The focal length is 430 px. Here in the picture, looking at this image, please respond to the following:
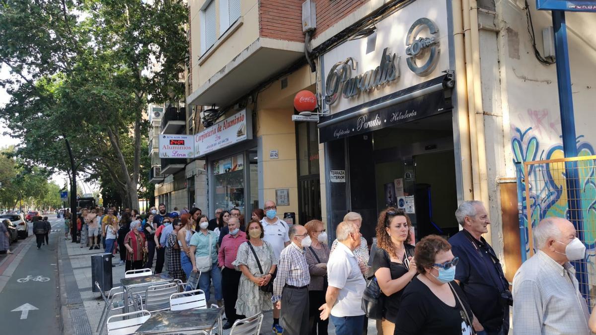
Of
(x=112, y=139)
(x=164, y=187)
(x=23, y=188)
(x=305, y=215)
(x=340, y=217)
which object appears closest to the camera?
(x=340, y=217)

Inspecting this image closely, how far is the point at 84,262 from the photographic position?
638 inches

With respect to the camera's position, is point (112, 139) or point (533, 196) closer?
point (533, 196)

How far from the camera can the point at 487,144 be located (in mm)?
5605

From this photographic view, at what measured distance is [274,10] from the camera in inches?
368

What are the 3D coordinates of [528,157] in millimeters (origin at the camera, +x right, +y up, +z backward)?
(3112, 134, -5762)

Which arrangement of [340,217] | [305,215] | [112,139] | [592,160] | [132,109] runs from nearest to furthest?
[592,160] < [340,217] < [305,215] < [132,109] < [112,139]

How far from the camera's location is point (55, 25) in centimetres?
1992

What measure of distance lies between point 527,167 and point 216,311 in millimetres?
4076

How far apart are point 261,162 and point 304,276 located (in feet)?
22.9

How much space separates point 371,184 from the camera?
948cm

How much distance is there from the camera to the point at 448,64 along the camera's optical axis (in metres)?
6.01

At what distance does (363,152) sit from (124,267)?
902cm

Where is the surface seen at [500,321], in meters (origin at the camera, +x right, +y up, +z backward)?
(1.56, -1.19, -3.30)

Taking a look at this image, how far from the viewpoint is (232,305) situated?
6566 millimetres

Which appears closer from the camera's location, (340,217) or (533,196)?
(533,196)

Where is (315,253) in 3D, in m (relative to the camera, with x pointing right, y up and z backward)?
(0.20, -1.03, -5.11)

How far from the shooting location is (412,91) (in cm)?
646

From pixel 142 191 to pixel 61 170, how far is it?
66.0 ft

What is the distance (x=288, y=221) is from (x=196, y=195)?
9.08 m

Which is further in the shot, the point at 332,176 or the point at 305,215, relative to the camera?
the point at 305,215

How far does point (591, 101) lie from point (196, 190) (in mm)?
15339

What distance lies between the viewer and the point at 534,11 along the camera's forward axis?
19.8 feet
